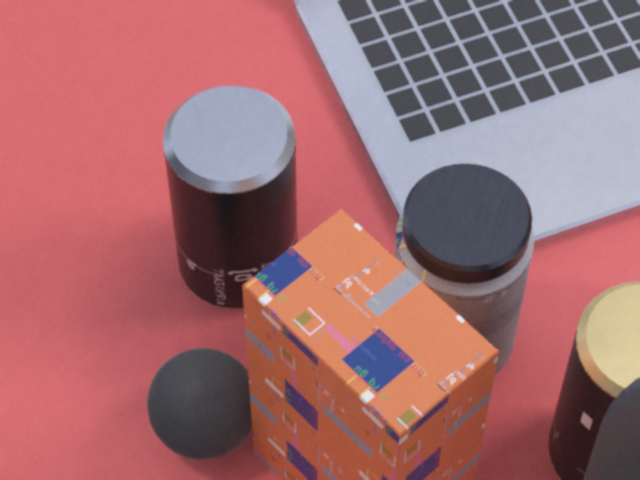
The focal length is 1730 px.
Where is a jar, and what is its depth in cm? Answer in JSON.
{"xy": [471, 246], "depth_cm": 82.1}
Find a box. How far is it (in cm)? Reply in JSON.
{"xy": [361, 366], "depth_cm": 73.1}
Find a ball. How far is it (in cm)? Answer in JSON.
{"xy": [201, 404], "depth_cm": 85.3}
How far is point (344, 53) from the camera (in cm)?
102.3
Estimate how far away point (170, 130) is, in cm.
85.8
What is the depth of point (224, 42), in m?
1.042
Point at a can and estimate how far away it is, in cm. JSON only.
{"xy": [230, 188], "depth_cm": 84.2}
